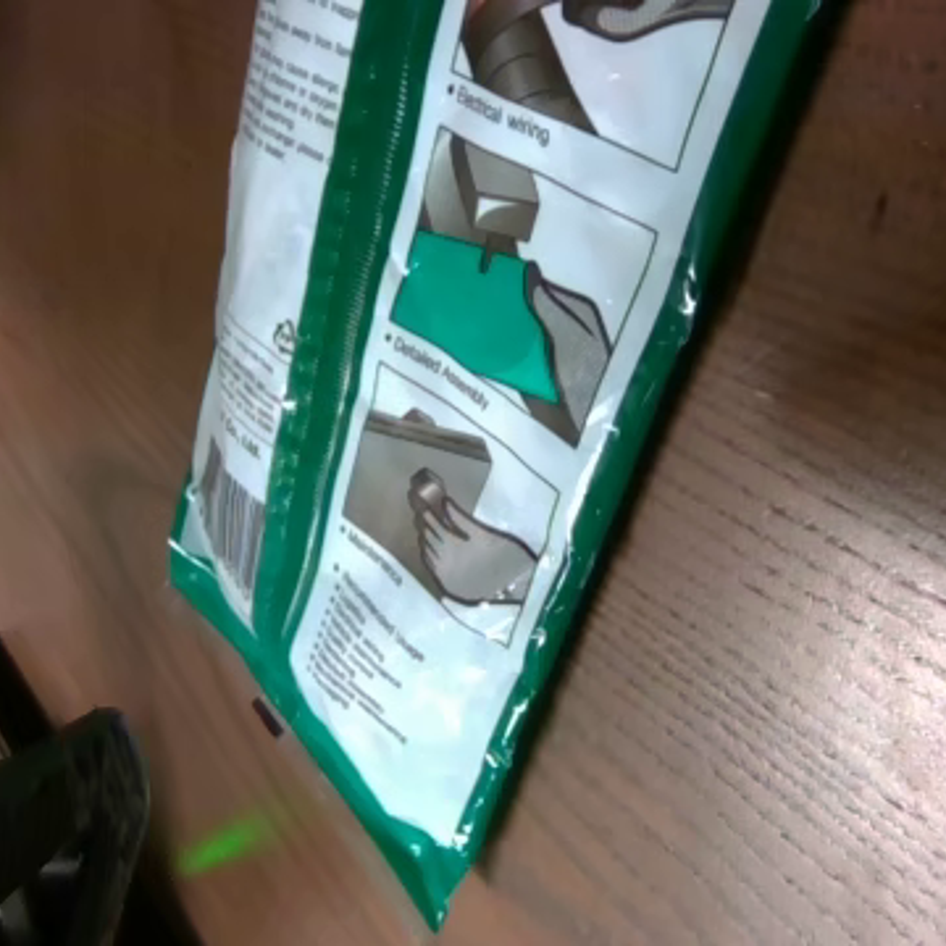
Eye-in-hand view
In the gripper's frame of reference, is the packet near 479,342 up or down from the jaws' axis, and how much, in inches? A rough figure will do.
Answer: 1 inch up
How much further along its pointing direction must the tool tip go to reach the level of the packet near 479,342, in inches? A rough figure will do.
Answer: approx. 3 inches
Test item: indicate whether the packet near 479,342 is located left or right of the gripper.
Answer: left
